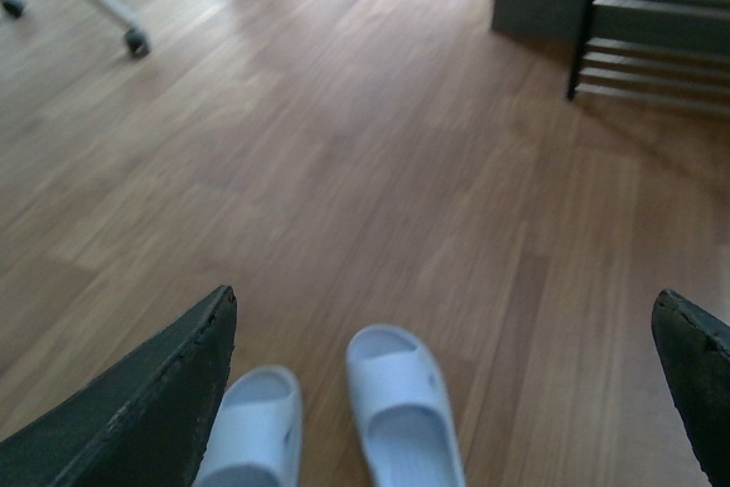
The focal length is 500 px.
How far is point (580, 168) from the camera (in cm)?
81.4
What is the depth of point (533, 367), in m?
0.580
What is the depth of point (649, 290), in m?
0.646
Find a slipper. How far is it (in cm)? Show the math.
Location: (399, 395)
Endpoints: (355, 418), (448, 400)
Apparent span = sqrt((448 - 355)^2 + (418 - 400)^2) = 95 px
True span ≈ 9.8 cm
Depth = focal length * true span / apparent span = 500 * 9.8 / 95 = 51.6 cm
